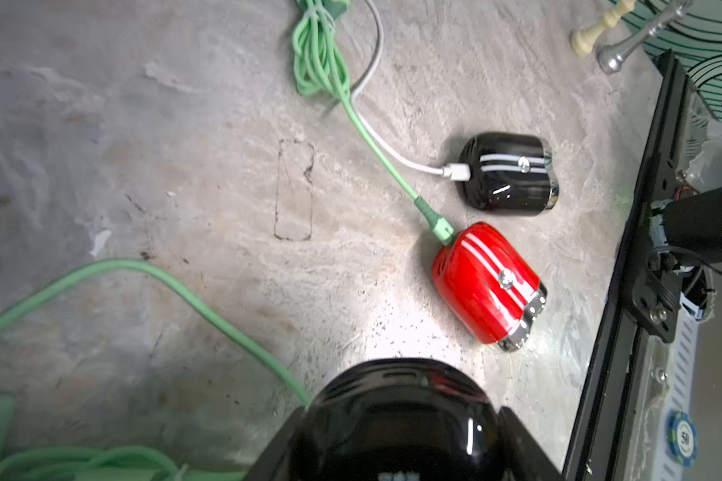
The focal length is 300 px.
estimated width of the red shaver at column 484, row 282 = 6.6 cm.
